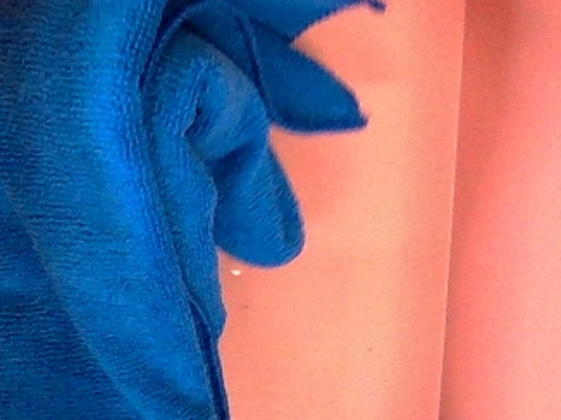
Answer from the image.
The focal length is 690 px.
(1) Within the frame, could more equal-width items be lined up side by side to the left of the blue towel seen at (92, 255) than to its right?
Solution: No.
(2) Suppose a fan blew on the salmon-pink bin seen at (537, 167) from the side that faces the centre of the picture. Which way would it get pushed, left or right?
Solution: Right.
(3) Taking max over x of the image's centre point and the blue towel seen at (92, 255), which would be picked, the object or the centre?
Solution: The centre.
